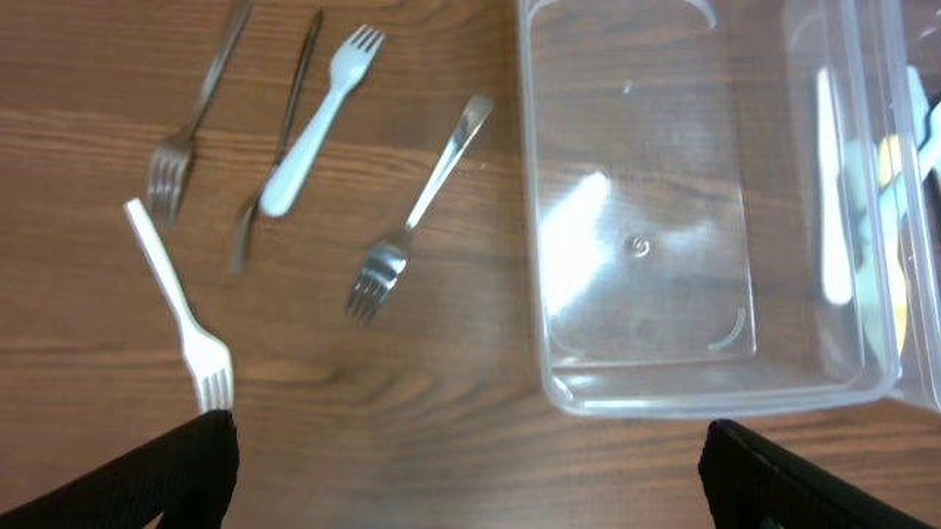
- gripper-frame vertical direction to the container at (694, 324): down
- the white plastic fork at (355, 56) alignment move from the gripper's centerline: left: 9 centimetres / up: 6 centimetres
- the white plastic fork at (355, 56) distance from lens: 35 centimetres
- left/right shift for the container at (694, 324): right: 16 centimetres
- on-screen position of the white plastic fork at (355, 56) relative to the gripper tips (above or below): above
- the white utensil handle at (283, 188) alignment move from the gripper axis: left: 13 centimetres / down: 3 centimetres
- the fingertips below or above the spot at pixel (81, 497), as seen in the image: above
